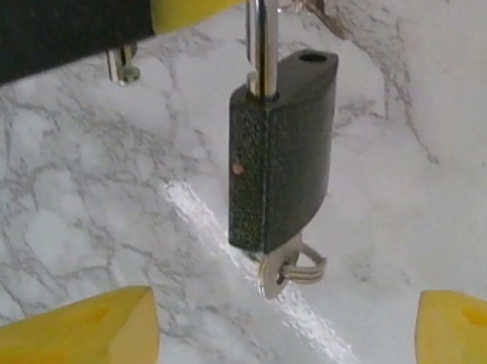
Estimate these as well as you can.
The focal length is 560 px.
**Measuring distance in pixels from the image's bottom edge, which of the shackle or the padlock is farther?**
the shackle

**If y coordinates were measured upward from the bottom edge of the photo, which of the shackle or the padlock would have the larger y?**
the shackle

